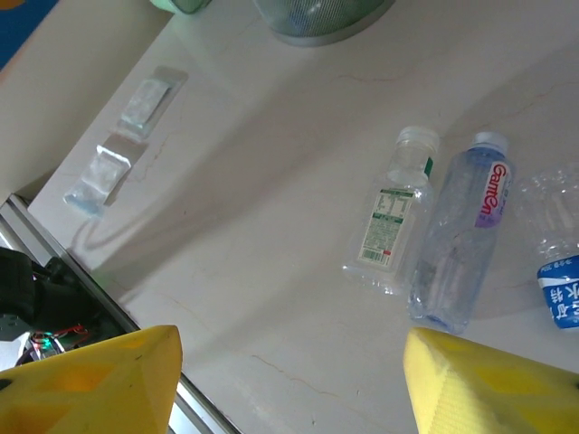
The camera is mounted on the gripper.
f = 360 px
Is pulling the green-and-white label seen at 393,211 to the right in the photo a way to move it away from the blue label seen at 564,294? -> no
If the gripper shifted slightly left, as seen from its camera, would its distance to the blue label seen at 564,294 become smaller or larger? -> larger
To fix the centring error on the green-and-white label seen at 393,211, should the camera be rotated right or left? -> right
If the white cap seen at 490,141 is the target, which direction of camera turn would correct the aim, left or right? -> right
